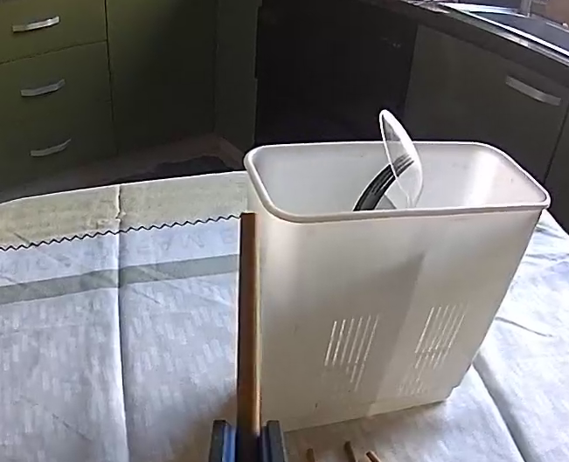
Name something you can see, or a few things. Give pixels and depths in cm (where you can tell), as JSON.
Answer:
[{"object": "white utensil holder", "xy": [392, 277], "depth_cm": 24.1}, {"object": "light wooden chopstick", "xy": [246, 346]}, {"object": "pale checked cloth", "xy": [72, 364], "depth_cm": 33.1}, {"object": "dark counter", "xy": [506, 39], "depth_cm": 96.6}, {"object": "clear spoon", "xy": [401, 154]}]

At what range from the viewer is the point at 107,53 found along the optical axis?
1.642m

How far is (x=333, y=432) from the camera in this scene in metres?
0.307

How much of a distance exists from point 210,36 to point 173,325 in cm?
166.2

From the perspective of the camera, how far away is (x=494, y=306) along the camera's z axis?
0.278 metres

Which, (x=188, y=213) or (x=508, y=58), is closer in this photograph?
(x=188, y=213)

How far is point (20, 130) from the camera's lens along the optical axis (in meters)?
1.592

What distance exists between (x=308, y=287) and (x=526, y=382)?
0.713 ft

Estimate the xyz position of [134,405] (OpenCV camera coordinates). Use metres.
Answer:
(-0.092, 0.106, 0.308)

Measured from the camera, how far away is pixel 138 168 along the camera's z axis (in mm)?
1917

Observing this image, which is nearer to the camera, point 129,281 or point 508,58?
point 129,281

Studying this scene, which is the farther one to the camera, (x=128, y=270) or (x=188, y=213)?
(x=188, y=213)

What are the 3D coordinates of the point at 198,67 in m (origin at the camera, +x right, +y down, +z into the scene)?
(-0.299, -0.598, 1.876)

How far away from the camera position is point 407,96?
123.5 centimetres

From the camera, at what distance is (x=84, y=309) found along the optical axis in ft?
1.227

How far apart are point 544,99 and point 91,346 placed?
932mm

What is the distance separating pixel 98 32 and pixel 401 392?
63.80 inches

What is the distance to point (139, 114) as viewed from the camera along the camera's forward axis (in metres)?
1.843
